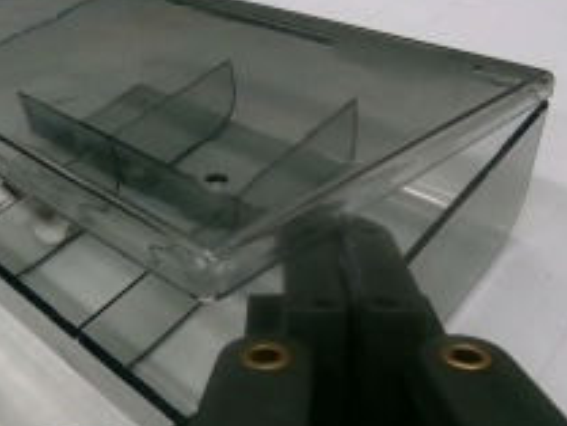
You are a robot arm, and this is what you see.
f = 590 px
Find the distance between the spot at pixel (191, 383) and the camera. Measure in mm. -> About 153 millimetres.
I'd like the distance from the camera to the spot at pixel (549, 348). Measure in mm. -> Close to 149 millimetres.
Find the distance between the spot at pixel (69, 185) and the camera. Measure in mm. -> Looks like 101 millimetres.
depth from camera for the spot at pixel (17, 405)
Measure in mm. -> Estimated at 156 millimetres.
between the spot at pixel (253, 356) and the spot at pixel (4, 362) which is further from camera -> The farther one is the spot at pixel (4, 362).
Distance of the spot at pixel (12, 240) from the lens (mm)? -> Its depth is about 206 millimetres.
